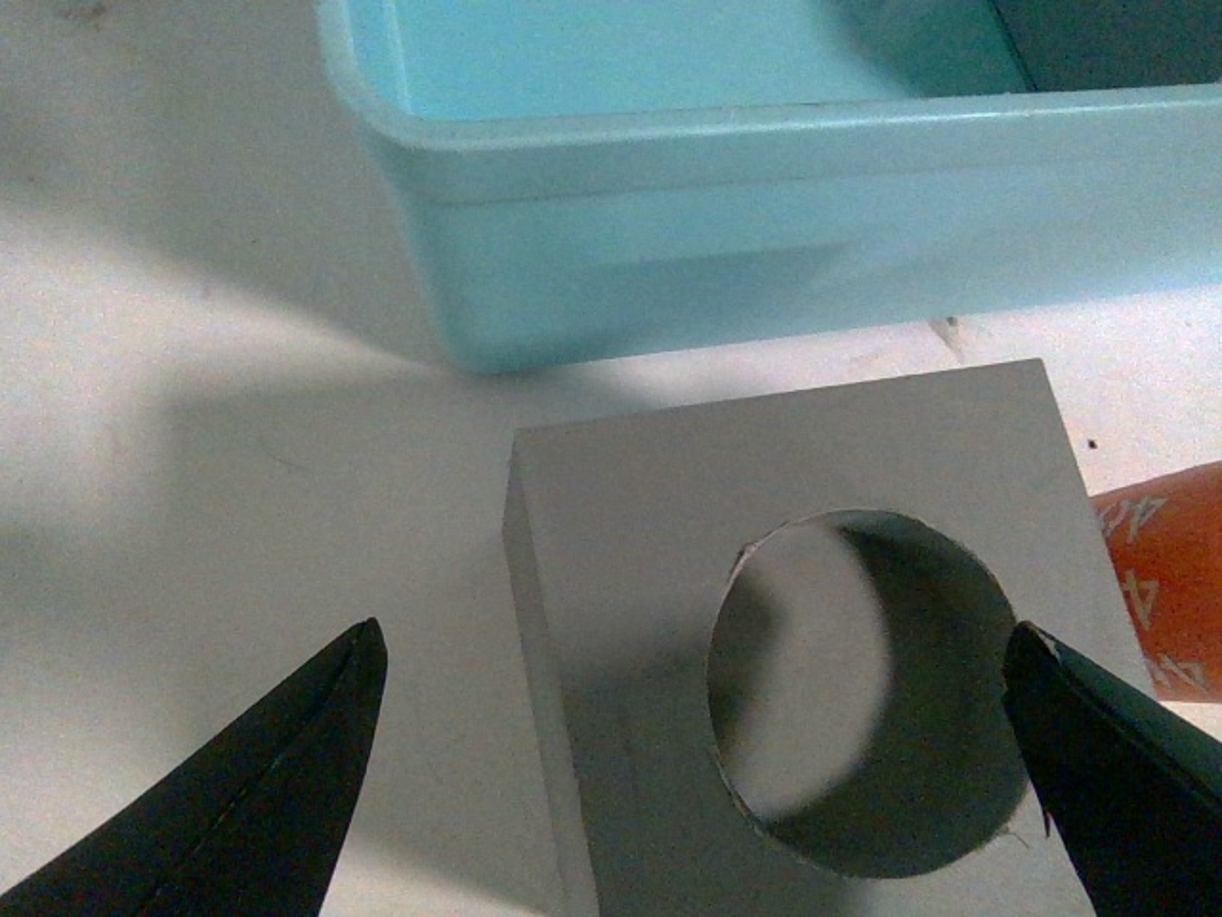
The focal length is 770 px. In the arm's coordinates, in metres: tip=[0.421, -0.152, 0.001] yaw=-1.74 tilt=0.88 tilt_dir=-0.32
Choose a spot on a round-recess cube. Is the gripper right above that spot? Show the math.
Round-recess cube: pixel (611, 554)
Going straight down, the gripper lands at: (675, 630)
Gap right in the image ≈ -0.009 m
Gap up in the image ≈ 0.010 m
Image right, in the arm's axes = (cos(yaw), sin(yaw)) = (cos(-1.74), sin(-1.74)) = (-0.168, -0.986)
Image up, in the arm's axes = (-sin(yaw), cos(yaw)) = (0.986, -0.168)
Move = gap right * image right + gap up * image up = -0.009 * (-0.168, -0.986) + 0.010 * (0.986, -0.168) = (0.011, 0.007) m
New position = tip + move = (0.421, -0.152) + (0.011, 0.007) = (0.432, -0.145) m
Length of the move = sqrt(0.011^2 + 0.007^2) = 0.013 m
Lined up (within 0.02 m)? 0.013 < 0.02, so yes
